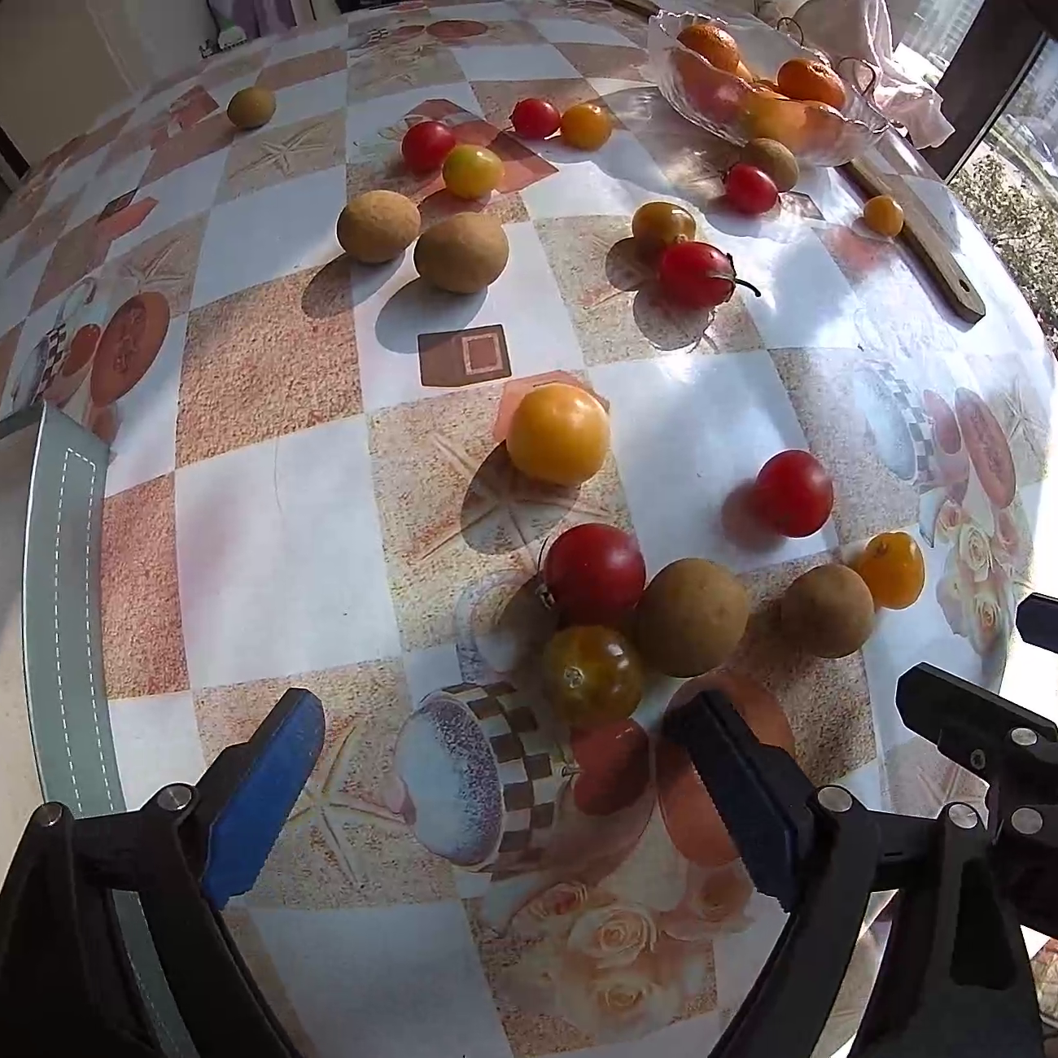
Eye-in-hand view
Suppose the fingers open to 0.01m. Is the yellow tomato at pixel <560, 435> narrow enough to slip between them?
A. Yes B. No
B. No
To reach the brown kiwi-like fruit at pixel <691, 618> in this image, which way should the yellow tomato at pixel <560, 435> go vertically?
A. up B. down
B. down
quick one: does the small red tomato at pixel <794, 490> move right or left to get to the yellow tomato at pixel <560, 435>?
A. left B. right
A. left
